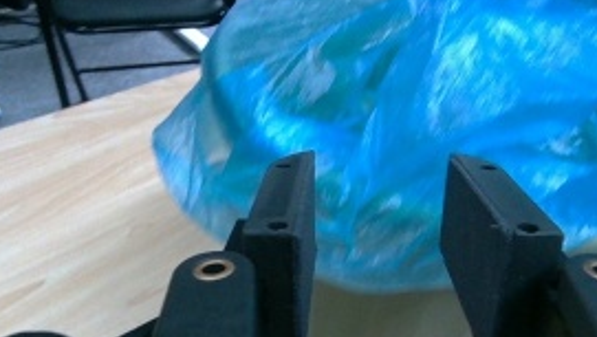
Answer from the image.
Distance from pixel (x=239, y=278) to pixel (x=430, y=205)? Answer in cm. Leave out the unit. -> 9.8
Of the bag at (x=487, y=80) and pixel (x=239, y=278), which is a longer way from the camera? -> bag at (x=487, y=80)
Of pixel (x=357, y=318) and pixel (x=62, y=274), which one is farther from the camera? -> pixel (x=62, y=274)
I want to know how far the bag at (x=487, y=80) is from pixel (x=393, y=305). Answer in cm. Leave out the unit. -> 9.5
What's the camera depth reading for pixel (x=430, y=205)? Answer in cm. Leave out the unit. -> 15.3
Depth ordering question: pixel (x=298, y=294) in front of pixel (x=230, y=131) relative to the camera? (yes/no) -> yes
